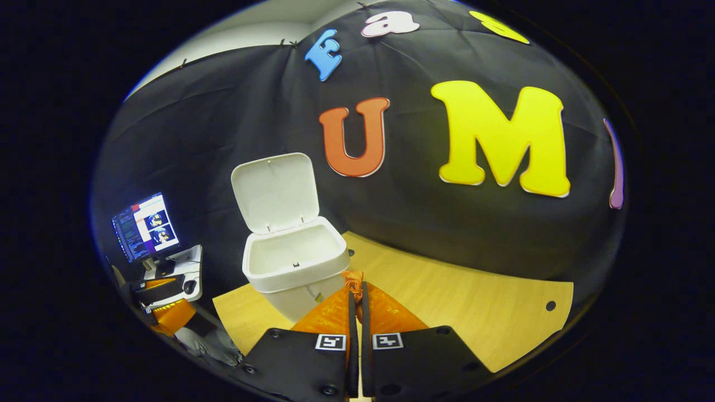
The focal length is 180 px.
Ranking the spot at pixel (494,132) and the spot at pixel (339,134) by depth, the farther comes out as the spot at pixel (339,134).
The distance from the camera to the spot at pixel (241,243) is 94 cm.
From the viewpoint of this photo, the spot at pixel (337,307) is 10 cm away.
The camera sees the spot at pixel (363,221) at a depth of 67 cm.
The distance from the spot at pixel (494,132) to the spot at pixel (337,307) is 44 cm.
